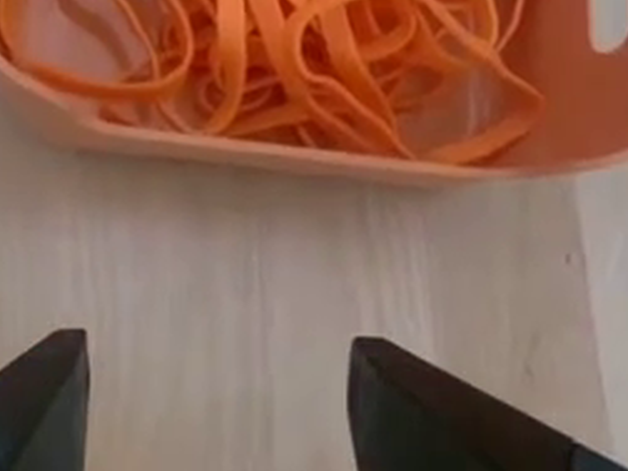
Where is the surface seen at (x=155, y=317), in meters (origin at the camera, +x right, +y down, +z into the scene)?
(-0.039, 0.020, 0.196)

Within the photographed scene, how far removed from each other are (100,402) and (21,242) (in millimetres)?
43

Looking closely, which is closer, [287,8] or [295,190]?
[287,8]

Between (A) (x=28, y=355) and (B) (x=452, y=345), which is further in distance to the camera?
(B) (x=452, y=345)

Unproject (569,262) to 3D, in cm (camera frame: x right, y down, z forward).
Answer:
(6.8, 0.7, 24.1)

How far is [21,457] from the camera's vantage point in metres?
0.07

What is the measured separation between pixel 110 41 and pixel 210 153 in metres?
0.05

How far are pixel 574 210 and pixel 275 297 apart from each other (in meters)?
0.09

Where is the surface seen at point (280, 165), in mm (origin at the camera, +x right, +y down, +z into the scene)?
(-9, -16, 189)

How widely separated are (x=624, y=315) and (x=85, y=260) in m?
0.15

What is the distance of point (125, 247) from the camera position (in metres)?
0.20

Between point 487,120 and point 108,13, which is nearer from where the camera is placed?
point 108,13

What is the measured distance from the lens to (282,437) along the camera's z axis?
20.2cm

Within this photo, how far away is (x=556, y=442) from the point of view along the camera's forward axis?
80 mm

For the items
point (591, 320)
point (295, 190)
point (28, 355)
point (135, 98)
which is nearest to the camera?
point (28, 355)

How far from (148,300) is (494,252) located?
0.10 metres

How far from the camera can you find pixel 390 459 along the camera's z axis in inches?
3.80

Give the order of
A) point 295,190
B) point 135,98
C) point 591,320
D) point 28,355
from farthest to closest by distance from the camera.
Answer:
point 591,320 > point 295,190 > point 135,98 > point 28,355

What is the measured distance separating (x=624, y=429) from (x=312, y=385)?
0.291 ft

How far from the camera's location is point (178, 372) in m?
0.20

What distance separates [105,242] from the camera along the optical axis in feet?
0.64

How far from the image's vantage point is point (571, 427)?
232mm

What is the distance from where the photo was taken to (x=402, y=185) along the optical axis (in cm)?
22.6
